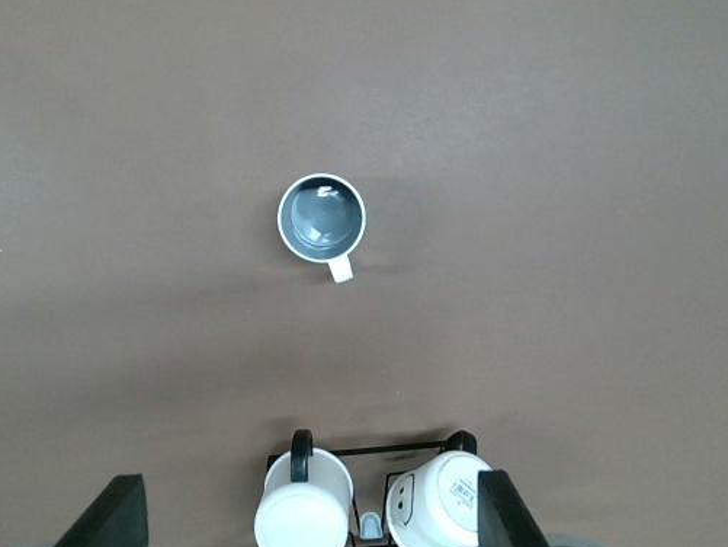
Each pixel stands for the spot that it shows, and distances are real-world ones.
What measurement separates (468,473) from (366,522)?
7.47 inches

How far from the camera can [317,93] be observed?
594mm

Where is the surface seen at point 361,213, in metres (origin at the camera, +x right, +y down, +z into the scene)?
(-0.003, -0.061, 0.572)

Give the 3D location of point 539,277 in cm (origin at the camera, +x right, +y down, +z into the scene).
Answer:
(19.5, 0.4, 63.1)

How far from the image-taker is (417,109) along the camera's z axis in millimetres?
599

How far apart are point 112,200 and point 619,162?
0.55 metres

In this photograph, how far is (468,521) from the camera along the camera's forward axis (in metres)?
0.48

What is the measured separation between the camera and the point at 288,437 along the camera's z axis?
0.66m

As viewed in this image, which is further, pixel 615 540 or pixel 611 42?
pixel 615 540

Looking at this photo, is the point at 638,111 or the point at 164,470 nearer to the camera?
the point at 638,111

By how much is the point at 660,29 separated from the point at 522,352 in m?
0.37

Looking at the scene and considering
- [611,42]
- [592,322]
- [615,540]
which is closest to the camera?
[611,42]

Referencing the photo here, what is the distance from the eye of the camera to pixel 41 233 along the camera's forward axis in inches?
24.02

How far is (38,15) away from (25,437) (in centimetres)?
47.2

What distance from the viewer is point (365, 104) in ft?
1.96

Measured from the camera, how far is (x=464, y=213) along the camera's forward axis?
2.029 feet

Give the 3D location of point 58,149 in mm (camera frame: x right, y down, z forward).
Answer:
(-330, -134, 596)

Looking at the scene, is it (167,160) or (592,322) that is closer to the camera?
(167,160)

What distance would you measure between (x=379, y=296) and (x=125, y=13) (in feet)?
1.31

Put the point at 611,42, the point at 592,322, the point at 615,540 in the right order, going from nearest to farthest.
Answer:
the point at 611,42, the point at 592,322, the point at 615,540

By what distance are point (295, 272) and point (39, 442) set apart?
0.37m

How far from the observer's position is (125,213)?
60.9 cm

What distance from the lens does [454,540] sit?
0.48m
